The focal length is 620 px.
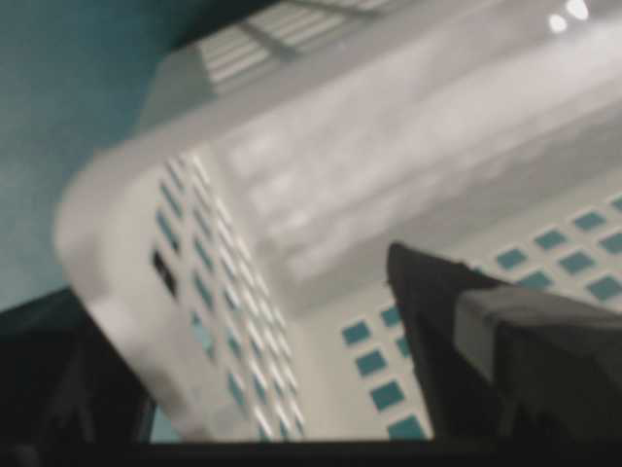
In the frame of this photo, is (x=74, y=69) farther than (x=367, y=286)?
No

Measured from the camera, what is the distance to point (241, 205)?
8.57 inches

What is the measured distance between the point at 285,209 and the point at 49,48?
0.303 ft

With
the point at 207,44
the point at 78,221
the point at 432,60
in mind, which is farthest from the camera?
the point at 432,60

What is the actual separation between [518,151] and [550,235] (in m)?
0.055

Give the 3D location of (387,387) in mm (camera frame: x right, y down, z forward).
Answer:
(38, 69, 271)

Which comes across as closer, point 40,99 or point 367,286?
point 40,99

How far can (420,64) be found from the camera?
0.695ft

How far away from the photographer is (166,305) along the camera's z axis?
105 millimetres

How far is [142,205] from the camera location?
0.112 meters

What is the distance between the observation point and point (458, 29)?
21.2 centimetres

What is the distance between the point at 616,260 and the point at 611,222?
21mm

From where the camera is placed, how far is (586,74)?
23.1 centimetres

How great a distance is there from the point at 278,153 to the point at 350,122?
27 millimetres

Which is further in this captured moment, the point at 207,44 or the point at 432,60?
the point at 432,60

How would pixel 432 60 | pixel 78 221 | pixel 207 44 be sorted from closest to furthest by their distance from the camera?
pixel 78 221, pixel 207 44, pixel 432 60

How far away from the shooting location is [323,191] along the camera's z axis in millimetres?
221

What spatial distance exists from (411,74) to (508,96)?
0.131 ft

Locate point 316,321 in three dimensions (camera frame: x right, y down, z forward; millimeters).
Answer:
(6, 35, 238)

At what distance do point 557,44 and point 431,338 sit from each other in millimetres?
140

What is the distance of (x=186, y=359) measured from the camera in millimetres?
104

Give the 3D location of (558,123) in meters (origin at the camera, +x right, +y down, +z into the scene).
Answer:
(0.098, -0.040, 0.233)

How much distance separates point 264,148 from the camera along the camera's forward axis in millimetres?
210
